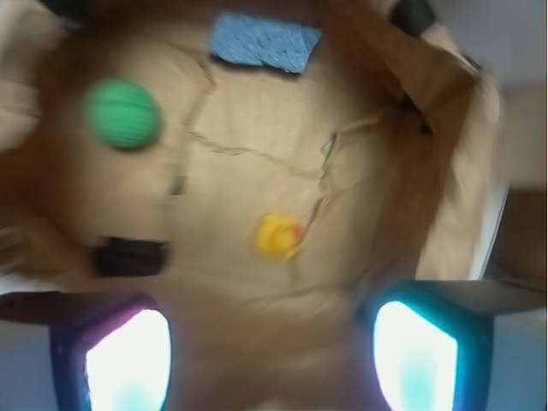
[request] The small yellow rubber toy duck — how wide is it in reality? Use a full sentence.
[reply] The small yellow rubber toy duck has a width of 34mm.
[request] quick check: the green textured ball or the small yellow rubber toy duck closer to cam? Use a full sentence.
[reply] Between the green textured ball and the small yellow rubber toy duck, the one that comes first in depth is the green textured ball.
[request] How far away from the viewer does the blue rectangular sponge sit? Use a full sentence.
[reply] The distance between the lens and the blue rectangular sponge is 182mm.
